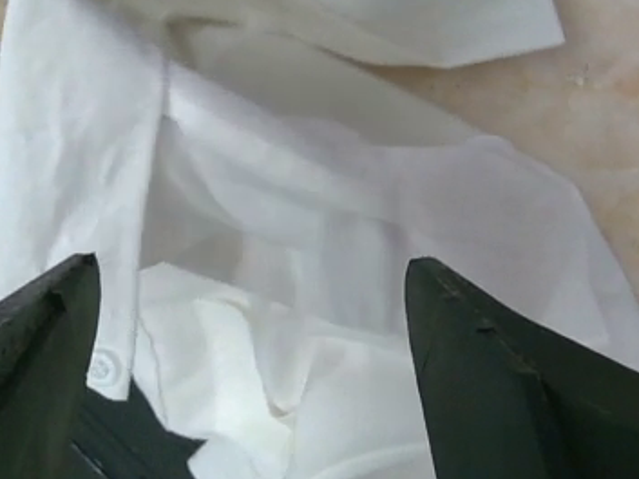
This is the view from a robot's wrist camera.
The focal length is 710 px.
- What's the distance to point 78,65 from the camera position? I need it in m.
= 0.178
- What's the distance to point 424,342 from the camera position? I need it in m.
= 0.133
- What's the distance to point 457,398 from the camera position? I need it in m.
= 0.113
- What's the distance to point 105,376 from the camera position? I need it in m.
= 0.217
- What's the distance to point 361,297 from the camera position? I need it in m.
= 0.233
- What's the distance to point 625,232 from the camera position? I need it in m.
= 0.358
